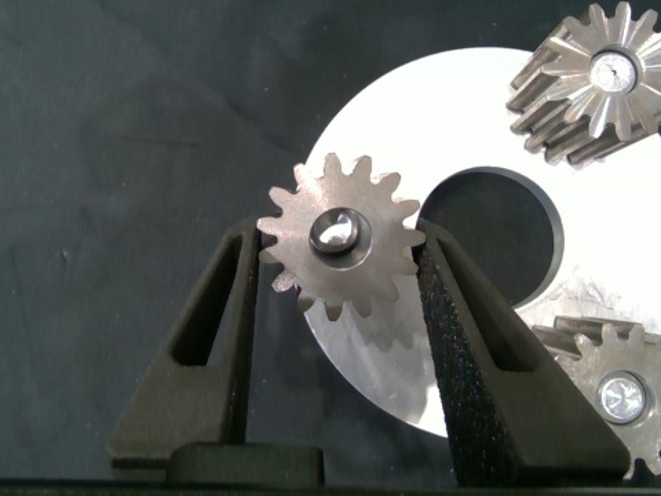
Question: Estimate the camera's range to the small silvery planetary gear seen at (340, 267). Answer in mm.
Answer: About 110 millimetres from the camera.

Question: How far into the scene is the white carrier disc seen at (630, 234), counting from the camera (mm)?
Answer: Roughly 158 millimetres from the viewpoint.

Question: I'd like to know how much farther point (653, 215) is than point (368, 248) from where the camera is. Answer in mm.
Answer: Depth difference is 48 millimetres.

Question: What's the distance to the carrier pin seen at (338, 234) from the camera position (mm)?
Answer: The carrier pin seen at (338, 234) sits about 122 millimetres away.

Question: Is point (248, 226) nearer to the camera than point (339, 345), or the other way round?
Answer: The nearer one is point (248, 226).

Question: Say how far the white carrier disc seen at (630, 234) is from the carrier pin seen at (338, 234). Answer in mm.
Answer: approx 106 millimetres

